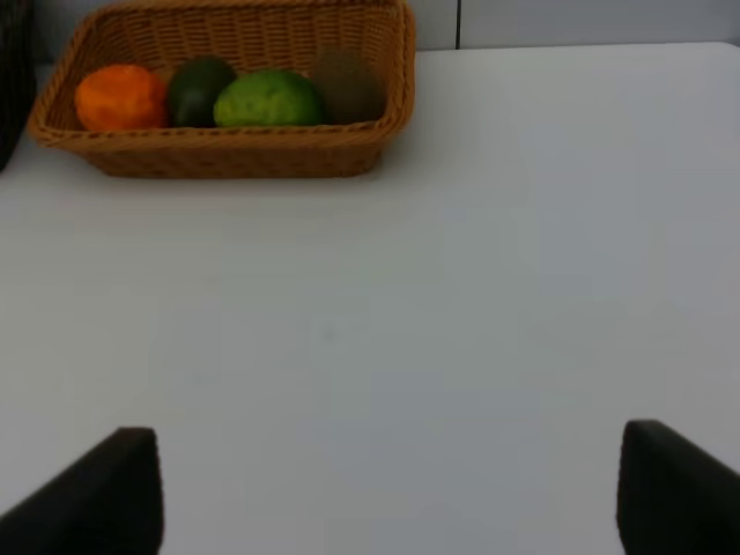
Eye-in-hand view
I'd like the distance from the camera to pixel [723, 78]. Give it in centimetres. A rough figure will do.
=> 64
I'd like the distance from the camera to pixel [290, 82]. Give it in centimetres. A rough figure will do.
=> 55
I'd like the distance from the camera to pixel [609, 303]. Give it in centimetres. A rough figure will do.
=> 48
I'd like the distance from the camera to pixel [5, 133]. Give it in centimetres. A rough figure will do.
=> 59
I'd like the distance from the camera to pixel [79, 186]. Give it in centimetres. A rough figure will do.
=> 58
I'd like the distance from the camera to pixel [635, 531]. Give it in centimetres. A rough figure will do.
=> 11
